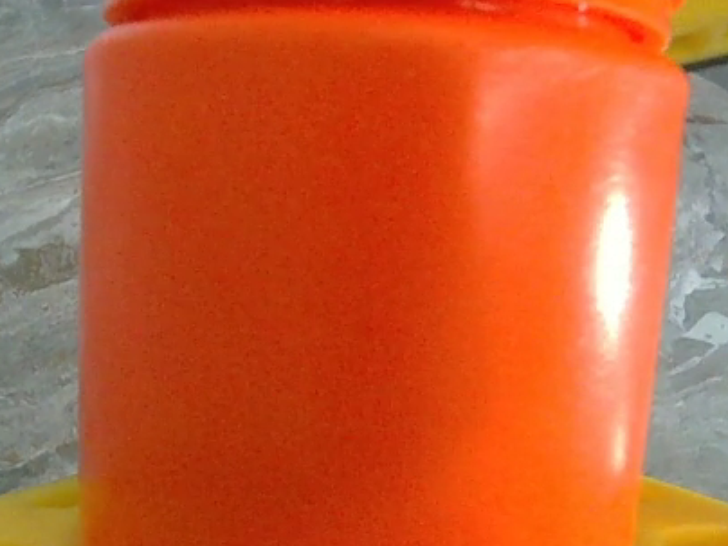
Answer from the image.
Is the point at (x=595, y=105) less than 20 mm away from where the picture was taken?
Answer: No.
Estimate the real-world distance between the point at (x=101, y=118) and the point at (x=595, y=105). Use millimeters.
Answer: ~38 mm
Which is farther from the spot the photo was taken from, the point at (x=723, y=44) or the point at (x=627, y=514)?
Answer: the point at (x=723, y=44)
Guess how far the point at (x=101, y=118) is from the lens. Use millimeters.
Answer: Approximately 55 mm.
Give me the range from the camera to the point at (x=703, y=18). Use millimeters.
Answer: Somewhere near 116 mm.
what depth is the point at (x=9, y=235) at
Use millimeters.
Answer: It's 350 mm away.
